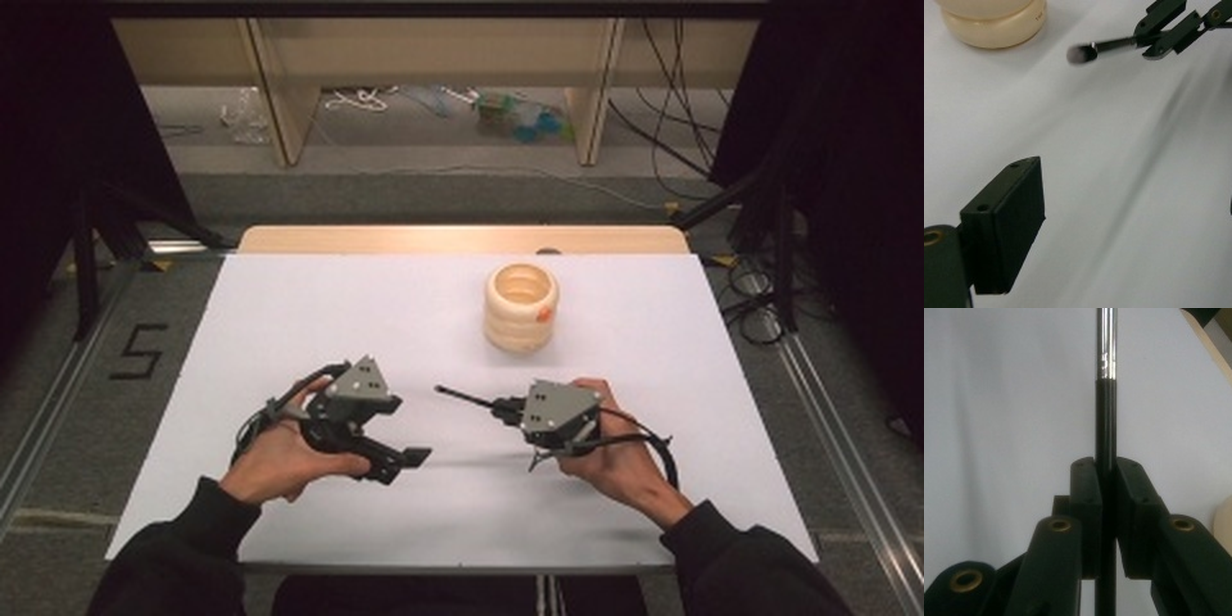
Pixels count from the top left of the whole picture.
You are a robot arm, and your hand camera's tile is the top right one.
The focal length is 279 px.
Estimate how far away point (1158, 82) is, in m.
0.264
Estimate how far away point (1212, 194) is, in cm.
21.2
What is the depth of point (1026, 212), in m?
0.084
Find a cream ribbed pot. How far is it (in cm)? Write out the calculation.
Location: (991, 21)
Edges: (946, 25), (1042, 25)
Apparent size = 1042 - 946 = 96 px
Real size ≈ 8.8 cm
Distance from the camera = focal length * real size / apparent size = 279 * 8.8 / 96 = 25.6 cm
